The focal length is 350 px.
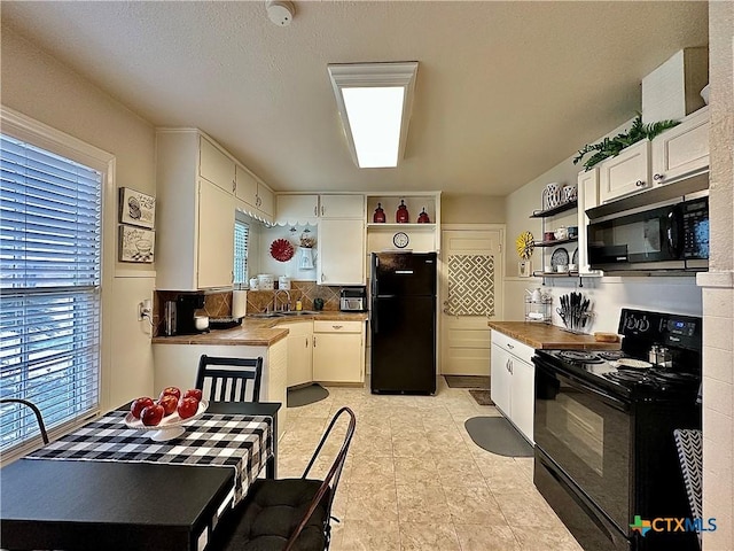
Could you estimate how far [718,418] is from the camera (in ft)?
3.10

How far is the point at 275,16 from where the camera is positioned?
1463mm

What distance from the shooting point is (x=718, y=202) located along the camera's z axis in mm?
965

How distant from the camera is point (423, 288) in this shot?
407cm

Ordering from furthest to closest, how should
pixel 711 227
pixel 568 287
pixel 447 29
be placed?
pixel 568 287, pixel 447 29, pixel 711 227

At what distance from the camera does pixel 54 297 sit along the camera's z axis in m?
1.85

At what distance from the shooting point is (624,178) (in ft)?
6.54

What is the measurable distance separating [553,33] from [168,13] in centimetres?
168

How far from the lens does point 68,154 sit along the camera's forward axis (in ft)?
6.14

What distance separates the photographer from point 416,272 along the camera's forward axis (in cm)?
407

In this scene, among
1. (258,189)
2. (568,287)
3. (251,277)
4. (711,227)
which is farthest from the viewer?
(251,277)

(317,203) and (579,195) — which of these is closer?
(579,195)

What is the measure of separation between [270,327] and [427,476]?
184cm

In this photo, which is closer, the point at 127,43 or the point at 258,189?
the point at 127,43

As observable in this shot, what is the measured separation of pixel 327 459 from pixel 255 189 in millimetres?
2830

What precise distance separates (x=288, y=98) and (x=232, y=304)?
2289mm

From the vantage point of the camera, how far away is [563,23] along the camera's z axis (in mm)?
1517

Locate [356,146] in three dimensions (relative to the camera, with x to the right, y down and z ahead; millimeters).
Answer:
(-86, -1017, 2771)

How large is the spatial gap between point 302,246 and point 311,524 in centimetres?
384

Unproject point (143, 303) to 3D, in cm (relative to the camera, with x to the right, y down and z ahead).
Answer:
(-160, 20, 253)

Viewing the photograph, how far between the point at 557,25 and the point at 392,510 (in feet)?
8.51

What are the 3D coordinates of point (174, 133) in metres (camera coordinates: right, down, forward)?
(-1.46, -1.08, 2.67)

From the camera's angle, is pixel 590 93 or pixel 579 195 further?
pixel 579 195
